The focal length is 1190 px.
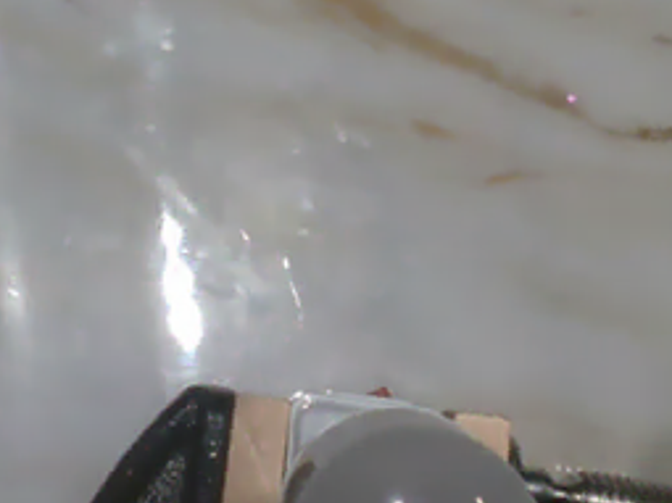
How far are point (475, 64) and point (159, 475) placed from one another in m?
0.148

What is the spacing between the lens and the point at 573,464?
0.337 meters

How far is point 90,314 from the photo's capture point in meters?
0.329

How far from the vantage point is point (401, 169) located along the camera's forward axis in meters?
0.343

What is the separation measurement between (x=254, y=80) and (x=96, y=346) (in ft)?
0.291

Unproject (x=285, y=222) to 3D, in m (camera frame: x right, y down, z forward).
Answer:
(-0.014, -0.008, 0.338)

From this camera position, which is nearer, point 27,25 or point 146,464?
point 146,464

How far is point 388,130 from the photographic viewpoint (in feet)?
1.130

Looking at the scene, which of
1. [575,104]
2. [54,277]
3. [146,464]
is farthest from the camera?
[575,104]

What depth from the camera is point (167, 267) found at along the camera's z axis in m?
0.333

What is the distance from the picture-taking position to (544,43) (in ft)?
1.157

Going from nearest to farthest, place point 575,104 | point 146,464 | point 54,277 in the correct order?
point 146,464 < point 54,277 < point 575,104

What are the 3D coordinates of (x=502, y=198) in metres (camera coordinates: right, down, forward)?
(0.047, -0.015, 0.345)

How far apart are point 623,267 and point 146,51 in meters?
0.149

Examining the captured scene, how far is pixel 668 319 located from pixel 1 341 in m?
0.187

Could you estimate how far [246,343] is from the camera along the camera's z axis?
332 millimetres

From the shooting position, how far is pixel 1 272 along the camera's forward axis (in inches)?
12.90

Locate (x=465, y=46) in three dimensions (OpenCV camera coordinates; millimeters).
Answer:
(37, -59, 350)

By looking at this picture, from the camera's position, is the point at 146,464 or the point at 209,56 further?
the point at 209,56

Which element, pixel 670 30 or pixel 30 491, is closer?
pixel 30 491

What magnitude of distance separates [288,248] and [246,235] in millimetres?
13

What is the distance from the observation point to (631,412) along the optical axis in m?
0.340
